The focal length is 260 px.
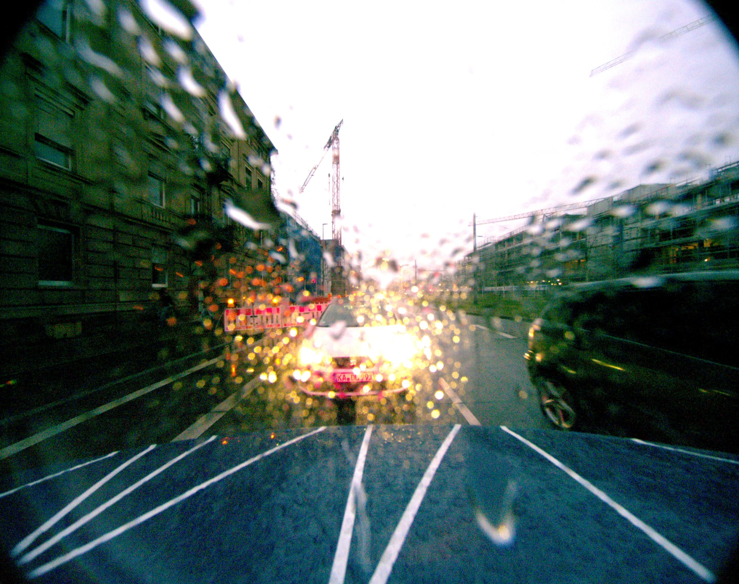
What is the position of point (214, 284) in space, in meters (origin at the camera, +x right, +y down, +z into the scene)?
(-9.39, -0.61, 15.53)

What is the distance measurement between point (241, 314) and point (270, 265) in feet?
47.6

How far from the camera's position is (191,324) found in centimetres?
1261

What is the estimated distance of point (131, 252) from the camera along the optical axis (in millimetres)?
10042

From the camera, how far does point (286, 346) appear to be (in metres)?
11.0

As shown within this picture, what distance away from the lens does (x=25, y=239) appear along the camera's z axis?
7062 mm

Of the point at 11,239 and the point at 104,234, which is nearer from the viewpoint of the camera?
the point at 11,239

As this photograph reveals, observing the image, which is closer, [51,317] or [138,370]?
[138,370]

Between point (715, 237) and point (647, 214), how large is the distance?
12448 millimetres

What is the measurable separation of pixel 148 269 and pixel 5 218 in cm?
420

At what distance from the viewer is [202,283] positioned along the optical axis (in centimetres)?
1542

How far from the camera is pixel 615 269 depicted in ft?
165

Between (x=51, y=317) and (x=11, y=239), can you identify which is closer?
(x=11, y=239)

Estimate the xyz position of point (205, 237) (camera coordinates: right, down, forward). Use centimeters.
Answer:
(-821, -281, 1284)

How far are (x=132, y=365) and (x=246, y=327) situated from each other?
14.3 ft

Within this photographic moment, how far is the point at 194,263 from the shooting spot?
48.4 ft

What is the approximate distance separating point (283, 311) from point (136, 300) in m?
5.63

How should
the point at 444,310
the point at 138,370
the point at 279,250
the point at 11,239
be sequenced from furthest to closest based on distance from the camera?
the point at 279,250
the point at 444,310
the point at 11,239
the point at 138,370

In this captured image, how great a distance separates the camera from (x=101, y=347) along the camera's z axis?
301 inches

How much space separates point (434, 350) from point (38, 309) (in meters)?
11.2

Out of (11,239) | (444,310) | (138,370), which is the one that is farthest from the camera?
(444,310)

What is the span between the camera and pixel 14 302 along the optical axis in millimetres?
6834

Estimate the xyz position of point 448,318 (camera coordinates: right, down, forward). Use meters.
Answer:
(4.25, 1.29, 14.19)
